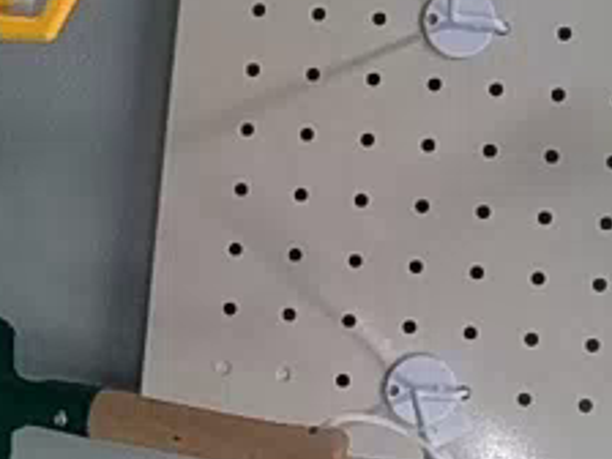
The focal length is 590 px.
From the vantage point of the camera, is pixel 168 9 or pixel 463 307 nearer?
pixel 463 307

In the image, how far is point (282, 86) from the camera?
290 mm

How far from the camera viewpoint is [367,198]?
288 millimetres

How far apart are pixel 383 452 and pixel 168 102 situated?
213mm

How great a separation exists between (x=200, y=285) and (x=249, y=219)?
0.131ft

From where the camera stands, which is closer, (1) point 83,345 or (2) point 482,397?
(2) point 482,397

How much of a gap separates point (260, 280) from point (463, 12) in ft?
0.518

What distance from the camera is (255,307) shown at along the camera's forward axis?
28.5cm

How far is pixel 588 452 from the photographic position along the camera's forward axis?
0.918 feet

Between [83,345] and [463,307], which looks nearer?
[463,307]

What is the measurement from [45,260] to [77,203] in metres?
0.037

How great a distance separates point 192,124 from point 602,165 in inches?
7.70

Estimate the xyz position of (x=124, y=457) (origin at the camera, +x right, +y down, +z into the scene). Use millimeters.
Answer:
(-101, 127, 316)

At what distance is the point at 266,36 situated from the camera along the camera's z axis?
291mm

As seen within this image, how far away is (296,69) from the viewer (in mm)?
290

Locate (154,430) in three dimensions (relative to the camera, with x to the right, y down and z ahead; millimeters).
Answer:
(-51, 68, 194)

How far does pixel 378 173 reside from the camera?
0.941 ft

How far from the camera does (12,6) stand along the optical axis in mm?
211

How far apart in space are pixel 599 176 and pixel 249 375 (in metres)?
0.191

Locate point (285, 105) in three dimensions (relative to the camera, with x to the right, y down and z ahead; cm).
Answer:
(-1.0, -6.0, 28.9)

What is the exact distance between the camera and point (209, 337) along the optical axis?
0.935 ft
